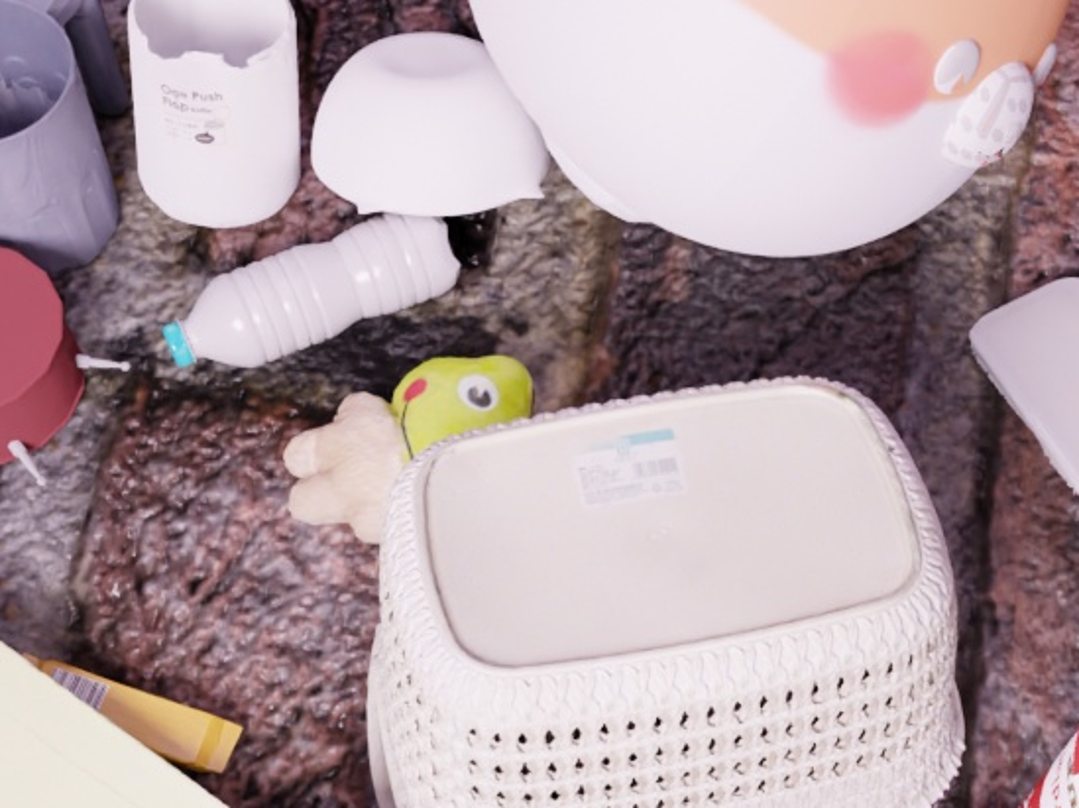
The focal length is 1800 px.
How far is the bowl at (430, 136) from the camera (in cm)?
84.8
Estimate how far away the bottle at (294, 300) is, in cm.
83.3
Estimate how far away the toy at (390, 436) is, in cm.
80.3
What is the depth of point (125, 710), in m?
0.749
